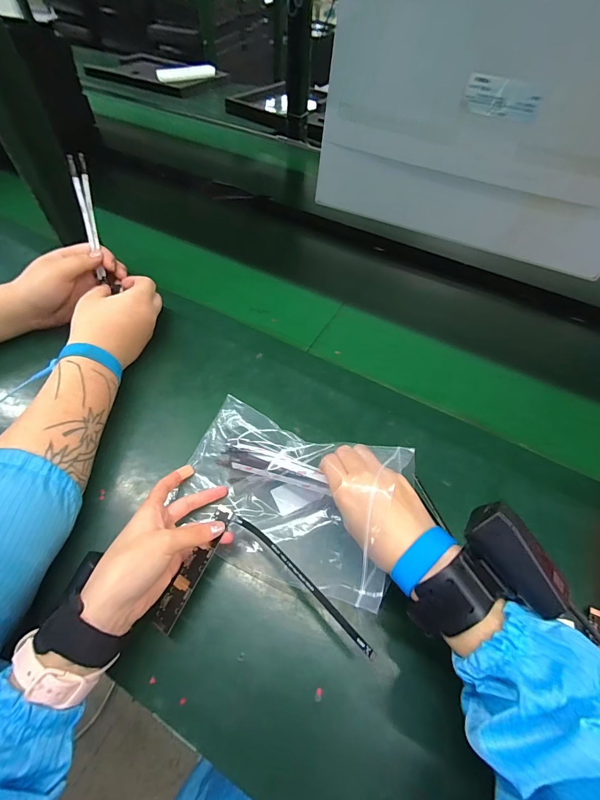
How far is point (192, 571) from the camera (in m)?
0.30
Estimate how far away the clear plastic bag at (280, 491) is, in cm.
34.9
